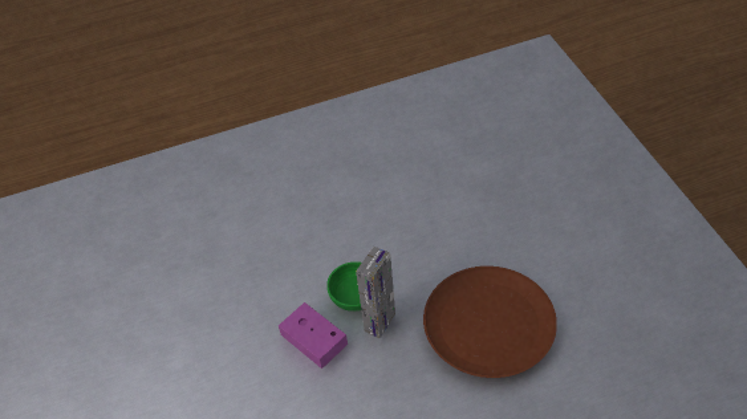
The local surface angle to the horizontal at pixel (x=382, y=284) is 90°.
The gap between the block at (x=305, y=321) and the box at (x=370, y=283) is 29 mm.
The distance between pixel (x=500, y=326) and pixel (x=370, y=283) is 209 mm.
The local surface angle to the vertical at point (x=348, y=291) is 90°.
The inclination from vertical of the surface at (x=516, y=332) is 90°.
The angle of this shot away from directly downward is 41°.
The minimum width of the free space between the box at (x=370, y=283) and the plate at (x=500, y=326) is 40 mm.
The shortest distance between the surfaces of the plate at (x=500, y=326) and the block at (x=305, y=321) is 105 mm.
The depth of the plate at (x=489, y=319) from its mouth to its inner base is 11 mm.
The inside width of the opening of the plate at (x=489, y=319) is 172 mm.
